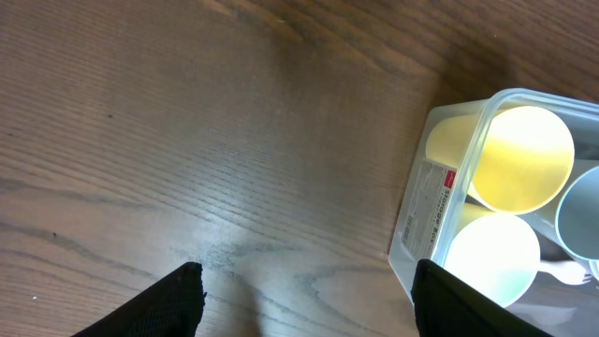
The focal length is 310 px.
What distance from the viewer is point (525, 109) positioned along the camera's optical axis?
7.78 inches

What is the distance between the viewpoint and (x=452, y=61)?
0.276 metres

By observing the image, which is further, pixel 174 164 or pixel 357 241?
pixel 357 241

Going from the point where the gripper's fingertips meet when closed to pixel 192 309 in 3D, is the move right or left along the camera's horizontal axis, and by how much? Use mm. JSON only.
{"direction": "left", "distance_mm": 31}

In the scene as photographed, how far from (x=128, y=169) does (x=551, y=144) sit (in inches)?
13.20

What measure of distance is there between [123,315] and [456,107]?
263 mm

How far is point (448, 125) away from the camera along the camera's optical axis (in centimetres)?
24.3

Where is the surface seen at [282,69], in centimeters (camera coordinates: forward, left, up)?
(26.4, 1.7, 8.6)

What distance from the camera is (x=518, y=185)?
0.741 feet

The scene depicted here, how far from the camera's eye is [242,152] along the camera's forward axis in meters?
0.274

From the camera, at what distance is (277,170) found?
0.281 metres

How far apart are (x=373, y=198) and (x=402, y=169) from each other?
0.129 feet

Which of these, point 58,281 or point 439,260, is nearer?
point 439,260

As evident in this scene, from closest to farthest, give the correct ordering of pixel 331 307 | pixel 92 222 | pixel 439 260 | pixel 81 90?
pixel 439 260 → pixel 81 90 → pixel 92 222 → pixel 331 307

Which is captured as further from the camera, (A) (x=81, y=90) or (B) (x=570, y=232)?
(A) (x=81, y=90)

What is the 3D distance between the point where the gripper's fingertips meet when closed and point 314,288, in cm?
23.1

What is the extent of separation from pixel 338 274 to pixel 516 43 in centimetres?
27.7

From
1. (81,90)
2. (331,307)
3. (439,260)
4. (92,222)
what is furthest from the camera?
(331,307)

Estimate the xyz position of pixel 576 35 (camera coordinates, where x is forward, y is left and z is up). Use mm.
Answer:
(282, -257, 126)

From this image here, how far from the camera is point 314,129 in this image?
277 millimetres

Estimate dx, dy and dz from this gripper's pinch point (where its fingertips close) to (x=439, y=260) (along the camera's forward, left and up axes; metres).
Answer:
(0.114, -0.096, -0.030)

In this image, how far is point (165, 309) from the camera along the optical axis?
7.2 centimetres

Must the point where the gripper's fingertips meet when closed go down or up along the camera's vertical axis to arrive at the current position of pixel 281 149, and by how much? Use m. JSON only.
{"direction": "up", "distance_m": 0.052}

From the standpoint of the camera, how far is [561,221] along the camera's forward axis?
228mm

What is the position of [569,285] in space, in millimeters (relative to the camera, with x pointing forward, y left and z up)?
(337, -300, -130)

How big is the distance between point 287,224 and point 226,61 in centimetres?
15.7

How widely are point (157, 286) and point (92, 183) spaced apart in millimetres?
244
